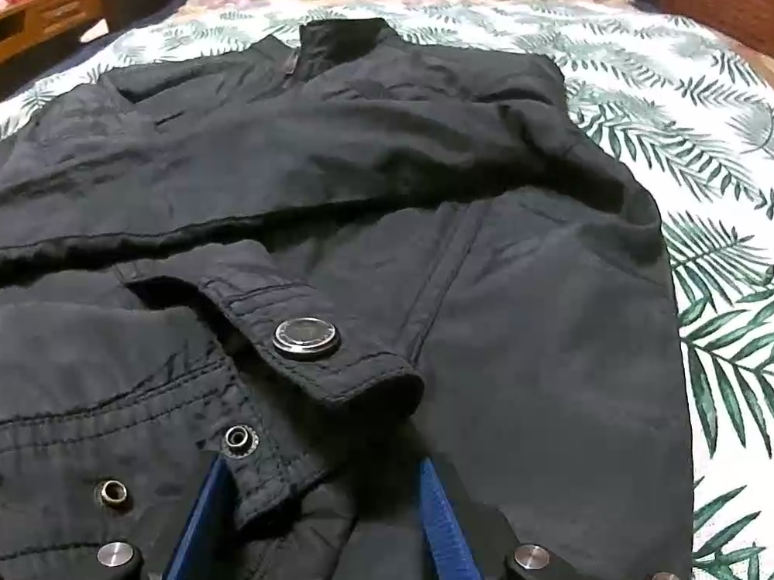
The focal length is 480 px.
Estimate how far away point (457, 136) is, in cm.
19.1
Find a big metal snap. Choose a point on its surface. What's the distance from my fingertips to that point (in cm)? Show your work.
Where the fingertips would meet: at (326, 476), depth ≈ 12.9 cm
Big metal snap: at (306, 338), depth ≈ 11.5 cm
Ahead = object depth - fingertip depth = 11.5 - 12.9 = -1.4 cm
Right of the fingertips ≈ -0.5 cm
Down from the fingertips ≈ -3.8 cm
Straight-line distance = √(ahead² + right² + down²) = √((-1.4)² + (-0.5)² + (-3.8)²) = 4.1 cm
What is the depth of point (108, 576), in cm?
6.5
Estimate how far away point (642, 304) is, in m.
0.134
